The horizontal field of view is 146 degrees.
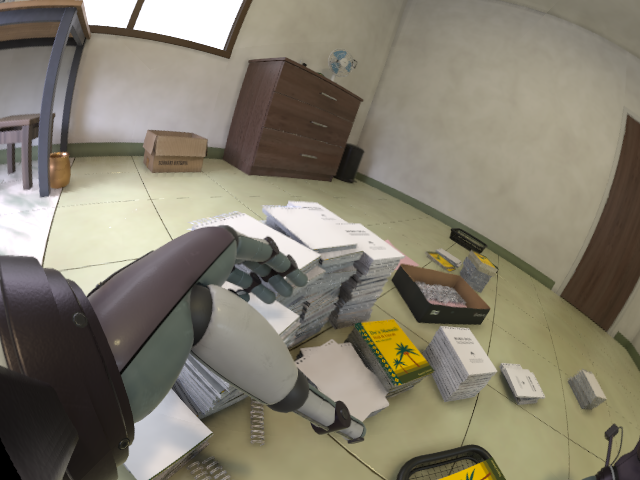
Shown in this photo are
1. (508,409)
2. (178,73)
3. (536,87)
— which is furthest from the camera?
(536,87)

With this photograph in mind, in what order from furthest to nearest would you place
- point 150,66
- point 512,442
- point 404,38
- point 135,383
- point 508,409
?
1. point 404,38
2. point 150,66
3. point 508,409
4. point 512,442
5. point 135,383

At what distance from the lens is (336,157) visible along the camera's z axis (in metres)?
2.07

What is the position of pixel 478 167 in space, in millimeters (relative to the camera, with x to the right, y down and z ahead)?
(1539, -704, 2041)

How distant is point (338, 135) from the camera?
1940 millimetres

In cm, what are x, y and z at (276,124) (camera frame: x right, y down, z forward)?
(-27.8, -73.8, 147.9)

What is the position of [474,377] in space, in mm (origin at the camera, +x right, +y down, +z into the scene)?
(319, 283, 397)

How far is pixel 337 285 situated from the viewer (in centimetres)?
48.1

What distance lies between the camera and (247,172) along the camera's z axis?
1569 mm

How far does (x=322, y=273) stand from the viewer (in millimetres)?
350

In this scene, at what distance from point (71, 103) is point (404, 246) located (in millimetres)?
2038

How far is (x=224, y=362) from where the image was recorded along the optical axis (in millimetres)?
74

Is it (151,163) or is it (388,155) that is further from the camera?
(388,155)

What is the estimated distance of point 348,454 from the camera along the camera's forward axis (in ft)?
0.95

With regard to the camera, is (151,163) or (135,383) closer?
(135,383)

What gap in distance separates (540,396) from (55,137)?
2432 millimetres

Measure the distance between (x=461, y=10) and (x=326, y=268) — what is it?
3372 millimetres

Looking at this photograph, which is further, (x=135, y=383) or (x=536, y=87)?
(x=536, y=87)

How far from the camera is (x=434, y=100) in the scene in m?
2.20

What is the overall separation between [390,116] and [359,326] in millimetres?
2721

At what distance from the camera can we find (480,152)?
200.1 cm

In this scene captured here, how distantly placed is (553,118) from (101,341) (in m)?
2.87

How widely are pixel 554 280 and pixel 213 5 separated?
358.1cm
